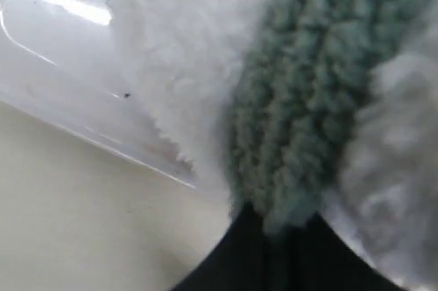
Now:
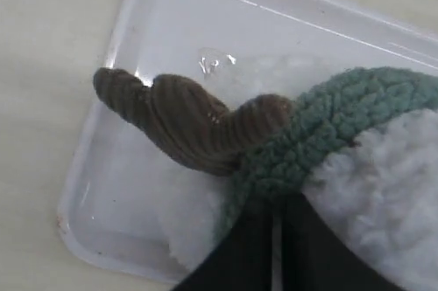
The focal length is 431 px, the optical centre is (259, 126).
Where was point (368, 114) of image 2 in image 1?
moved
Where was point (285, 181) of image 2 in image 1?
moved
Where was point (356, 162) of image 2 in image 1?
moved
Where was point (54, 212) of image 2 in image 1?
out of view
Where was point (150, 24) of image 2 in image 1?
out of view
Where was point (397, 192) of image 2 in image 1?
moved
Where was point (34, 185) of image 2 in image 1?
out of view
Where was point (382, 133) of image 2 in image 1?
moved
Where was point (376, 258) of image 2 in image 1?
moved
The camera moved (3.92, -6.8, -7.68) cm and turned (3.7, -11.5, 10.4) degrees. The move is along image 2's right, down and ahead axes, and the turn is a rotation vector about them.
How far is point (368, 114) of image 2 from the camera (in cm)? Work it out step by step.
In image 1: it moved, so can't triangulate
Depth by eye ≈ 12.0 cm
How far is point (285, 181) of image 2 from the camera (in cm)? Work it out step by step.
In image 1: it moved, so can't triangulate
Depth by eye ≈ 12.3 cm
